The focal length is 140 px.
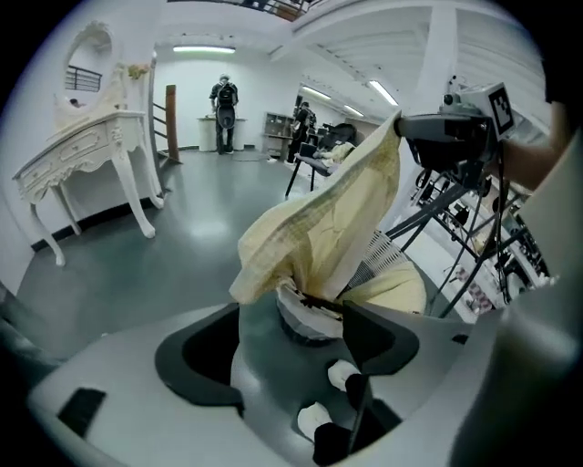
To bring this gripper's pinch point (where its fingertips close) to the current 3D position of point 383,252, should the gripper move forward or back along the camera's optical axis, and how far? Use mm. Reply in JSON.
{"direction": "forward", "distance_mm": 316}

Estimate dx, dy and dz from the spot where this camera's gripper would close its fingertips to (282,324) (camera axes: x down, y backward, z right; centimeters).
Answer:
(31.3, -39.8, -4.1)

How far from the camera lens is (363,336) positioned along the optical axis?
6.1cm

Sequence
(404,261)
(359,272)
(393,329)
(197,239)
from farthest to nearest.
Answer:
(197,239) > (359,272) > (404,261) > (393,329)

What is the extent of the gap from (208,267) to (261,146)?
3707 millimetres

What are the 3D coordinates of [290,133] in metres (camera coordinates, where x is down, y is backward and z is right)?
(-2.923, -3.417, -0.022)

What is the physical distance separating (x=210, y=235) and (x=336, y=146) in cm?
110.3

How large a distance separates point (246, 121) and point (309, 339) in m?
3.731

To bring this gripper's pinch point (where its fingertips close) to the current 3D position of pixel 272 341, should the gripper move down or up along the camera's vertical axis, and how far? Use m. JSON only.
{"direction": "down", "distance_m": 0.358}

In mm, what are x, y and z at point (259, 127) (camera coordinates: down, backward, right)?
(-2778, -2947, -813)

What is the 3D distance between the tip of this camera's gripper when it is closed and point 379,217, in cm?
15.8

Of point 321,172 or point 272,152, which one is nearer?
point 321,172

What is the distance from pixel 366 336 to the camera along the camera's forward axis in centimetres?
5.8

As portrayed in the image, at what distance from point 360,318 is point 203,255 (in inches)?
31.21

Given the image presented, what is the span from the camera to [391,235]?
0.542 meters

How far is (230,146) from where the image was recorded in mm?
2417

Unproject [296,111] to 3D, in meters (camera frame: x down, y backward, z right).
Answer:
(-3.405, -3.026, 0.155)

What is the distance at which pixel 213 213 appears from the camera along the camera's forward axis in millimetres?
946

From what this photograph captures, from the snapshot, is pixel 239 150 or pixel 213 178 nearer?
pixel 213 178

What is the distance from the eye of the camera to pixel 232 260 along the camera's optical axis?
691 mm

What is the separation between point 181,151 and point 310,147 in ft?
10.376

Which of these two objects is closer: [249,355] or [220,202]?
[249,355]

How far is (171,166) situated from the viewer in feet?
5.212

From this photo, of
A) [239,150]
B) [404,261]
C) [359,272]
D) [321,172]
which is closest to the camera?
[404,261]

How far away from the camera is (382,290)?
36.6cm

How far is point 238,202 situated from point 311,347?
1.118m

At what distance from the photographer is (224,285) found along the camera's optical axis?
0.581 meters
